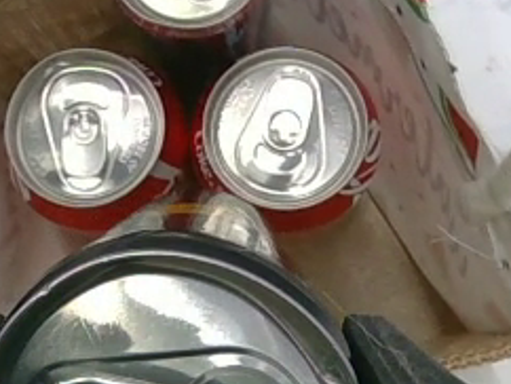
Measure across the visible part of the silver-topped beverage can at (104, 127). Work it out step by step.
True span: about 6.1 cm
Endpoints: (13, 178), (172, 90)
Span in the image = sqrt((172 - 13)^2 + (178 - 90)^2) = 182 px
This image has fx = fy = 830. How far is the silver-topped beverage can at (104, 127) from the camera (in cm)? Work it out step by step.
Depth = focal length * true span / span in the image = 830 * 6.1 / 182 = 27.8 cm
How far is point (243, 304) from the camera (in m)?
0.119
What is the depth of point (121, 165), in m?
0.275
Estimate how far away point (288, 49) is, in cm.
27.4
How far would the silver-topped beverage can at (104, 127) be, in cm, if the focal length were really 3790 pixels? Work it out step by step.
Depth = focal length * true span / span in the image = 3790 * 6.1 / 182 = 127.0 cm
